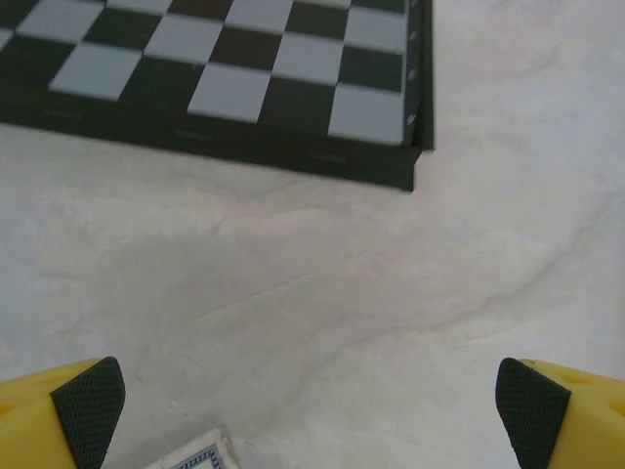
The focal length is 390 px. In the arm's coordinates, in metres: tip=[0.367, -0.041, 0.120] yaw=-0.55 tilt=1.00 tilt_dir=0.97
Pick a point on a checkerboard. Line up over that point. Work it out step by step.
Checkerboard: pixel (311, 65)
Spot straight below the gripper: (291, 421)
Gap right in the picture ≈ 0.006 m
Gap up in the picture ≈ 0.193 m
Picture right, in the arm's axes = (cos(yaw), sin(yaw)) = (cos(-0.55), sin(-0.55)) = (0.853, -0.523)
Picture up, in the arm's axes = (-sin(yaw), cos(yaw)) = (0.523, 0.853)
Move = gap right × picture right + gap up × picture up = 0.006 × (0.853, -0.523) + 0.193 × (0.523, 0.853) = (0.106, 0.161) m
Goal = tip + move = (0.367, -0.041) + (0.106, 0.161) = (0.473, 0.120) m
Length of the move = √(0.106² + 0.161²) = 0.193 m
Lined up to begin with (within 0.02 m)? 0.193 ≥ 0.02, so no
